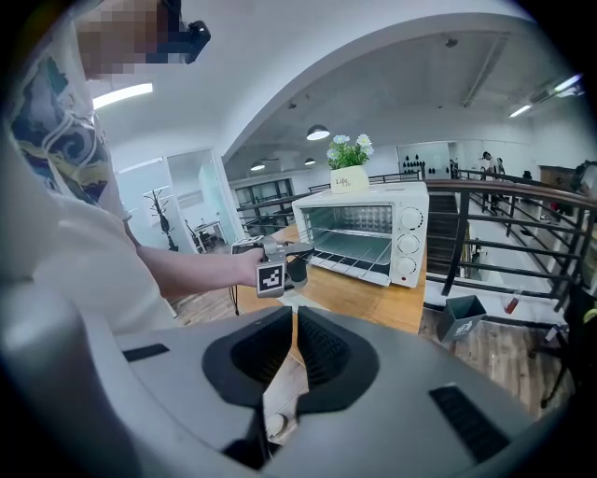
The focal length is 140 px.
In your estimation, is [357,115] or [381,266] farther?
[357,115]

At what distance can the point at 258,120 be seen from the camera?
163.1cm

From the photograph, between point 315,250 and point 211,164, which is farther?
point 211,164

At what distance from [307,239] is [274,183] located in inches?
218.21

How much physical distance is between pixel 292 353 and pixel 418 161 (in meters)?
7.265

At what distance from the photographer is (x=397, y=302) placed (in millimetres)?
317

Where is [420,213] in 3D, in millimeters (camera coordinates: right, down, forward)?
(267, -52, 249)

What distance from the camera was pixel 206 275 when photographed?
0.207m

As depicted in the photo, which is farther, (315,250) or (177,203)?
(177,203)

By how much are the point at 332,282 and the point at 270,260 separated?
0.981 ft

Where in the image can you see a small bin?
(464, 316)

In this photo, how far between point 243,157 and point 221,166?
7.566 ft

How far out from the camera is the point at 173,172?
7.375ft

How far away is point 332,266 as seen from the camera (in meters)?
0.500

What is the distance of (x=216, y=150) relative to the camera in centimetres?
241.7

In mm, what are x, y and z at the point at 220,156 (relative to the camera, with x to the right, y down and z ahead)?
(-1613, -1687, 2503)

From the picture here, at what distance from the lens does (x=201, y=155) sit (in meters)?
2.354

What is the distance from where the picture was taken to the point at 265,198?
549.7 cm
